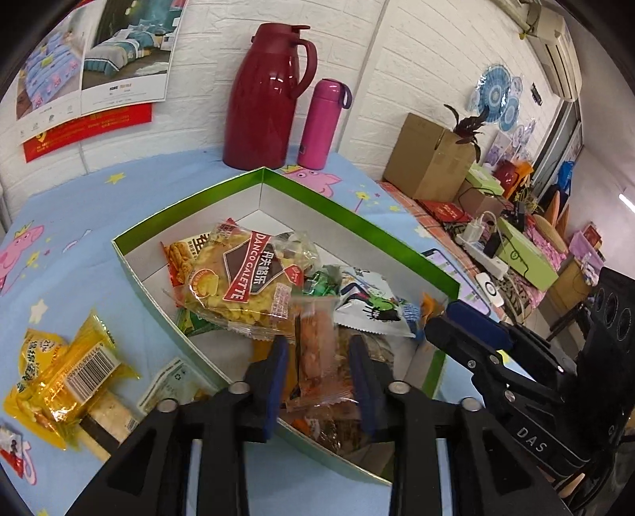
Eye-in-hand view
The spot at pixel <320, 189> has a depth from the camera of 42.5 centimetres.
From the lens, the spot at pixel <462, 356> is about 11.7 centimetres away.
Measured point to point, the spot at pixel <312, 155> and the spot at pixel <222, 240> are 35.4 centimetres apart.
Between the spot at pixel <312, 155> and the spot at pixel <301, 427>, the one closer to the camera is the spot at pixel <301, 427>.
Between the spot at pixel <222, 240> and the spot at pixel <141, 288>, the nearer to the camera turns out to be the spot at pixel <141, 288>.
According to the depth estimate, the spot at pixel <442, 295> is 24.8 centimetres from the camera.
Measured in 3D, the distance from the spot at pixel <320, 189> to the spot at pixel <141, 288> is 35.6 centimetres.
